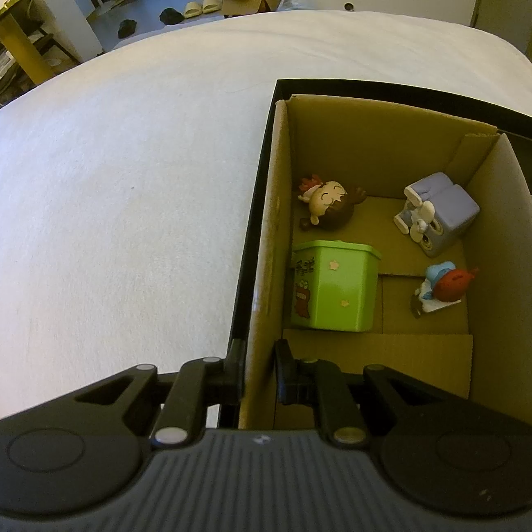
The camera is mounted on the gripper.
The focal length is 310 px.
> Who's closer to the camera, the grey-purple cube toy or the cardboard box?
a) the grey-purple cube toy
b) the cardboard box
b)
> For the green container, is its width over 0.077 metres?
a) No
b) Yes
a)
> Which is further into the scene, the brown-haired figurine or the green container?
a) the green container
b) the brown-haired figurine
b)
